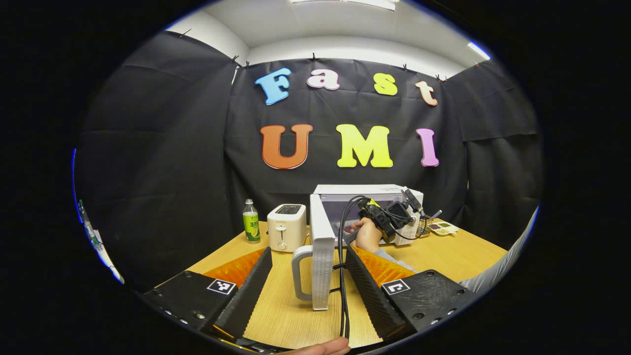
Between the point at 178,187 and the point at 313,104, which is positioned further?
the point at 313,104

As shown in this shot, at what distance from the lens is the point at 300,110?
0.89 m

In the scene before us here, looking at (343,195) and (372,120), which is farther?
(372,120)

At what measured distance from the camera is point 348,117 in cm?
88.9

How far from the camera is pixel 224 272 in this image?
0.279ft

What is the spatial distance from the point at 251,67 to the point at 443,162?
1635mm

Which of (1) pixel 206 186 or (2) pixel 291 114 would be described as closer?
(1) pixel 206 186

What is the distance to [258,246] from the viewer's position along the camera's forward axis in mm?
526

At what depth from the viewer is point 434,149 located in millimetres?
817

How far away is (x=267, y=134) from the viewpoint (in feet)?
2.86

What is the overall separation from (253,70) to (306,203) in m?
1.19

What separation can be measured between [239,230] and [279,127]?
762 millimetres

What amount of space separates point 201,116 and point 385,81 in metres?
1.24

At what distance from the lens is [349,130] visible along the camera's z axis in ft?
2.91

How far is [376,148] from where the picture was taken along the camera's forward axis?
878 millimetres

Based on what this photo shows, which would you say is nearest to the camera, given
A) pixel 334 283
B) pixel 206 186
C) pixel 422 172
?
pixel 334 283

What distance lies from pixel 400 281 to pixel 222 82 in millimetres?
1204

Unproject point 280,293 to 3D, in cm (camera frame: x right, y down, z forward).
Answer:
(-8.0, 31.3, 28.4)

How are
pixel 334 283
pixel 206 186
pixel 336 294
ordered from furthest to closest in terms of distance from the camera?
pixel 206 186, pixel 334 283, pixel 336 294

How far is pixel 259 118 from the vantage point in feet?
2.88

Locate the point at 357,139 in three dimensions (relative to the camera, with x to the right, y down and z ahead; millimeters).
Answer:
(264, -272, 885)

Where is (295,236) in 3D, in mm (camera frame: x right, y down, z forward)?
(-59, 215, 492)

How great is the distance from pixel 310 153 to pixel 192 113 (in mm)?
724
